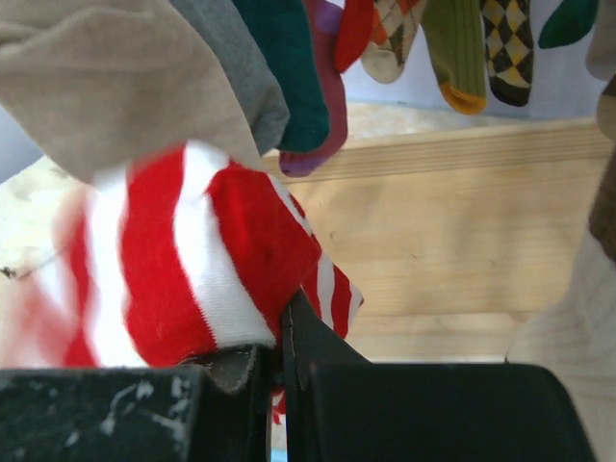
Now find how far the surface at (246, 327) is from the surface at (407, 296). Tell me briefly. Estimated: 12.9 inches.
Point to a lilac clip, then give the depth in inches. This image doesn't seem to have a lilac clip in it.
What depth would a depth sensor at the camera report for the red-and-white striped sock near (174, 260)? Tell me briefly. Roughly 3.8 inches from the viewpoint.
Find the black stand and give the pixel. I can't answer that: there isn't a black stand in the photo.
